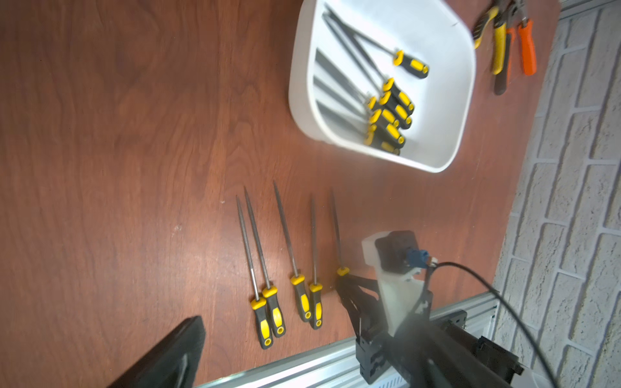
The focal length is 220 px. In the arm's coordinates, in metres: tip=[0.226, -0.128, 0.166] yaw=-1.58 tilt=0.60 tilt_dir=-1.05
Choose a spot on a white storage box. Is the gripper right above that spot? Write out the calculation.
White storage box: pixel (419, 26)
Where the gripper would land: (230, 226)
Offset right in the picture ≈ 0.229 m
Offset up in the picture ≈ 0.214 m
Picture right, in the arm's axes = (cos(yaw), sin(yaw)) = (cos(-1.58), sin(-1.58)) = (-0.009, -1.000)
Picture up, in the arm's axes = (-sin(yaw), cos(yaw)) = (1.000, -0.009)
Move = offset right × picture right + offset up × picture up = 0.229 × (-0.009, -1.000) + 0.214 × (1.000, -0.009) = (0.212, -0.231) m
New position = tip + move = (0.226, -0.128) + (0.212, -0.231) = (0.438, -0.359) m
Length of the move = √(0.212² + (-0.231)²) = 0.314 m
Lined up (within 0.02 m)? 0.314 ≥ 0.02, so no
